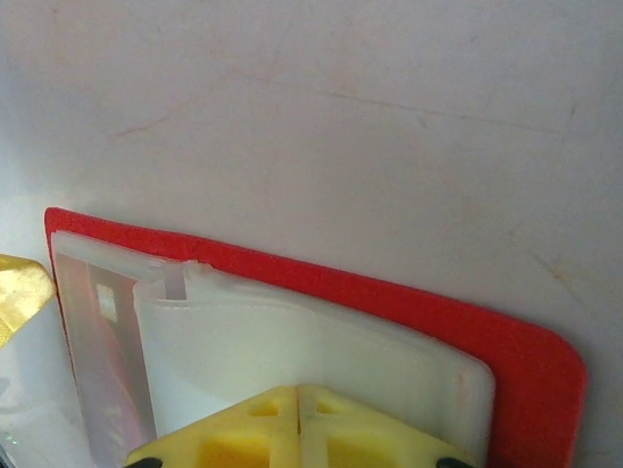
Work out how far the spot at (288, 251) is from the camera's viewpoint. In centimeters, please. Its depth is about 9.5 centimeters.
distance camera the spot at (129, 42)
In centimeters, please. Roughly 11.3 centimeters.
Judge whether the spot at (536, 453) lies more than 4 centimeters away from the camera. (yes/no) yes
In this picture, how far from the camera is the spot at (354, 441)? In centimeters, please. That's 7.1 centimeters.
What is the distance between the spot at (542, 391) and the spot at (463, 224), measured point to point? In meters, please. Around 0.028 meters.
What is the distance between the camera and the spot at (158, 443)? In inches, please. I'd say 2.6 inches.
